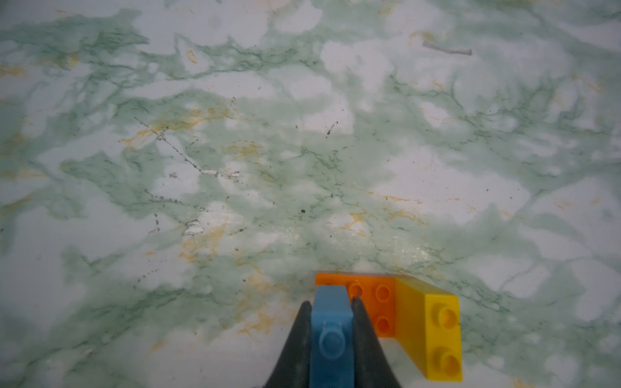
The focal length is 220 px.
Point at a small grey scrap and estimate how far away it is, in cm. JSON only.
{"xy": [447, 50], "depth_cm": 18.0}
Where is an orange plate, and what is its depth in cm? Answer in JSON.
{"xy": [373, 302], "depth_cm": 12.9}
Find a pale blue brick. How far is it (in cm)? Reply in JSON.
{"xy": [331, 322], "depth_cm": 7.7}
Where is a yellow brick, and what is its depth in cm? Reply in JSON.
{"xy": [433, 322], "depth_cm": 9.5}
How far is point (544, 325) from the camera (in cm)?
14.3
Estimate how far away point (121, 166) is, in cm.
14.6
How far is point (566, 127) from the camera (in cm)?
17.3
